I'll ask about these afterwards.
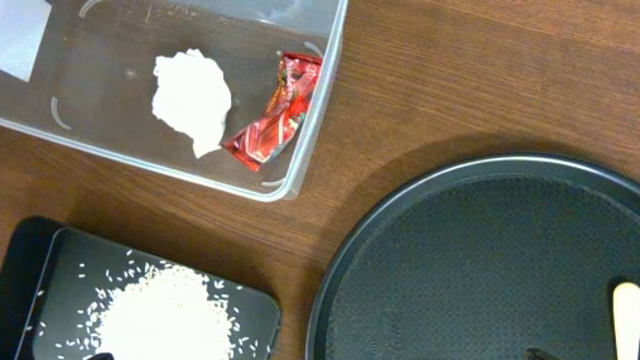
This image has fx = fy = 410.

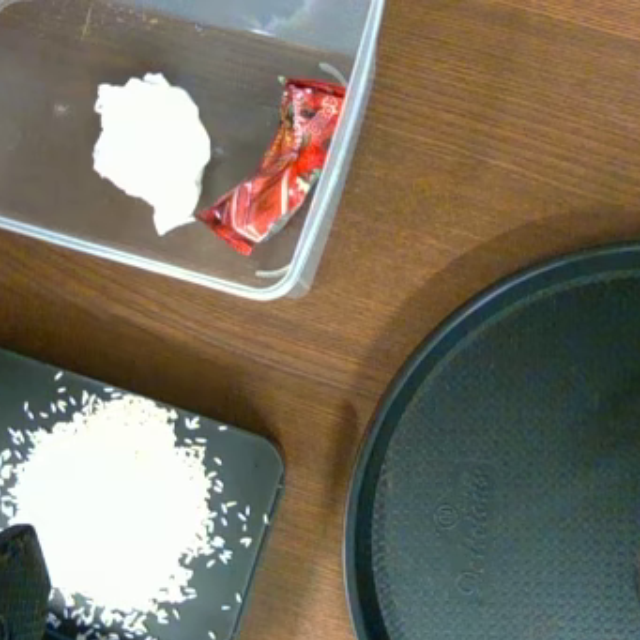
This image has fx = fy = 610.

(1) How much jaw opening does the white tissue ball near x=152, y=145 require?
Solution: roughly 0.075 meters
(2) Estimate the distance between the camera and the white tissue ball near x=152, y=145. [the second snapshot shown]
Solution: roughly 0.387 meters
